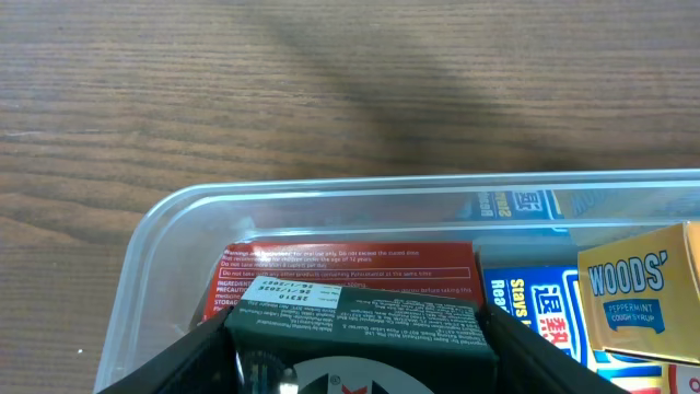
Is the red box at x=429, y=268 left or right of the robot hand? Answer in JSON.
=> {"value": "right"}
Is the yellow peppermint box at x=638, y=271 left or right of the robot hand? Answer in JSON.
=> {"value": "right"}
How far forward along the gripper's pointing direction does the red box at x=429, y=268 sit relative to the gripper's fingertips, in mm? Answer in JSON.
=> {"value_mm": 19}
